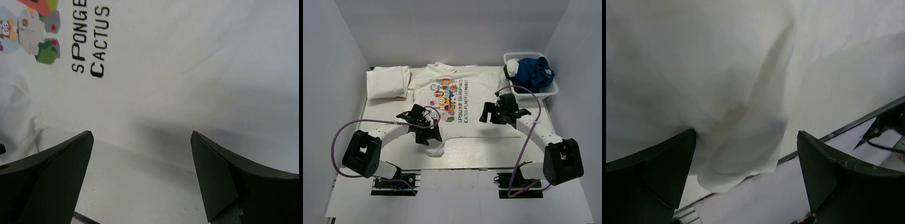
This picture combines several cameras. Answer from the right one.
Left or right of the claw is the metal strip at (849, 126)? right
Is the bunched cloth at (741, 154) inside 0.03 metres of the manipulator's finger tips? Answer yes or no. no
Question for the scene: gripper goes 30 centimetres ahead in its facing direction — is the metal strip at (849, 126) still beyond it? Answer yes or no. no
